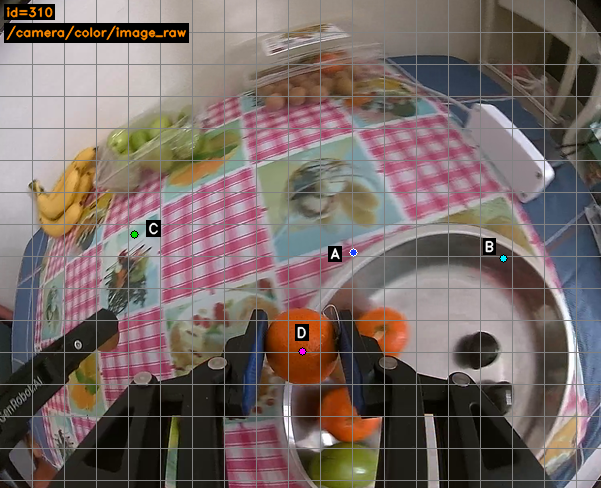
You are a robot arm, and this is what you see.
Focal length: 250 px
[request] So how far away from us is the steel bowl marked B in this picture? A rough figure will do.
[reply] 146 mm
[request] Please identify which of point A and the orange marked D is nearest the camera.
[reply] the orange marked D
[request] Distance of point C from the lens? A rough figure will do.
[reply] 268 mm
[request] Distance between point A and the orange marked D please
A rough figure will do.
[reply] 118 mm
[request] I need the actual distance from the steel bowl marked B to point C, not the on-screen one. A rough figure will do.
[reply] 391 mm
